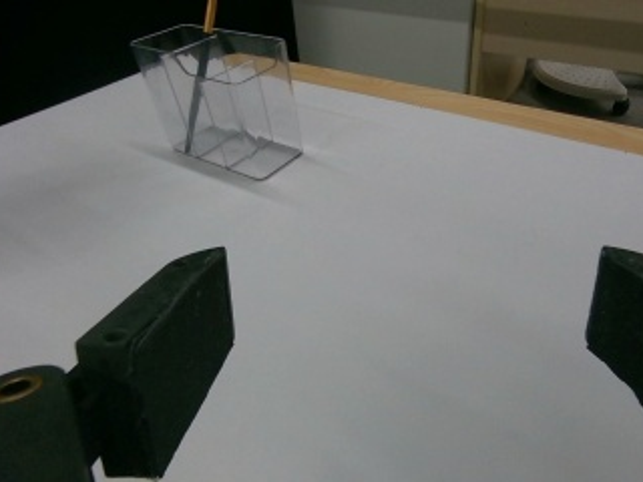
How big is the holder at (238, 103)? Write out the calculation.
Actual span ≈ 12.3 cm
Edge pixels: (206, 31), (229, 169)
Span in the image = √((229 - 206)² + (169 - 31)²) = 140 px
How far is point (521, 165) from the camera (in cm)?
36.7
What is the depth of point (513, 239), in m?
0.298
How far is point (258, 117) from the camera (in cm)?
34.5
